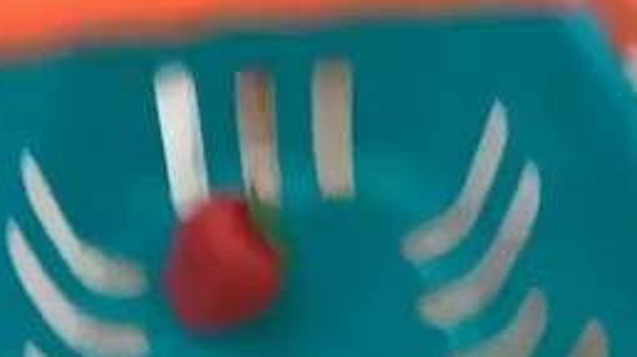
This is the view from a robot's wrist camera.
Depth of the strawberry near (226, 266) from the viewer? 244 mm.
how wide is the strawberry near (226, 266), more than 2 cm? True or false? True.
